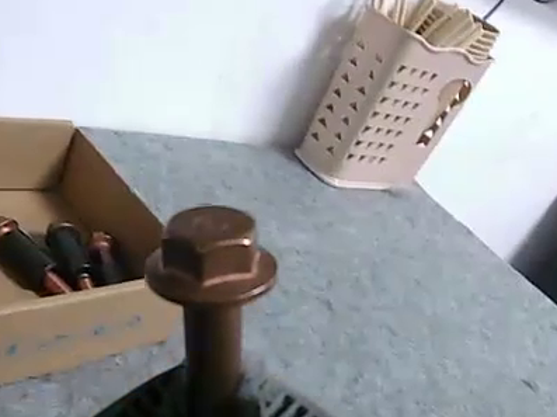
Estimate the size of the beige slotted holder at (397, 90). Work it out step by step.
Actual span ~ 15.1 cm
Edge pixels: (354, 187), (425, 42)
Span in pixels = sqrt((425 - 354)**2 + (187 - 42)**2) = 161 px
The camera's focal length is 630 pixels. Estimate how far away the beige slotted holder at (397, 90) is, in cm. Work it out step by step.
Depth = focal length * actual span / span in pixels = 630 * 15.1 / 161 = 59.1 cm
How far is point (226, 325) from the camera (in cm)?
10.2
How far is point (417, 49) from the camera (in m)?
0.56
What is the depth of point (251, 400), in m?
0.11
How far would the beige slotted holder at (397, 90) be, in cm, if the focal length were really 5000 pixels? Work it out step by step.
Depth = focal length * actual span / span in pixels = 5000 * 15.1 / 161 = 468.9 cm
